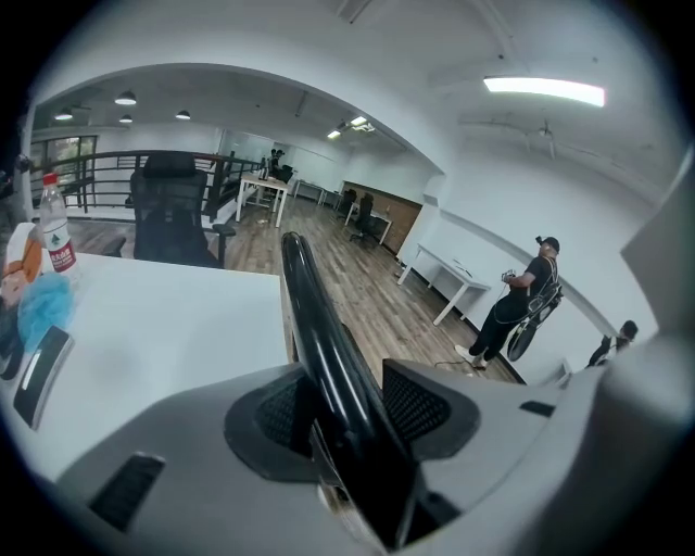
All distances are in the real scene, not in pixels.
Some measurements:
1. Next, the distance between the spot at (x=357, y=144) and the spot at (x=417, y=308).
About 6.53m, straight-line.
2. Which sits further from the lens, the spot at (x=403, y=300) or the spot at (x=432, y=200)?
That would be the spot at (x=432, y=200).
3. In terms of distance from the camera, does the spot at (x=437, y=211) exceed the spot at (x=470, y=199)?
yes
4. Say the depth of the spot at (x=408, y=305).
Approximately 2.28m.
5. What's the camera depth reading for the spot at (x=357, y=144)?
Looks like 5.36m.
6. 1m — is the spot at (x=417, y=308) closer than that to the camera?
no
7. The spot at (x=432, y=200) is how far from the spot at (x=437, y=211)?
I'd say 0.25m.
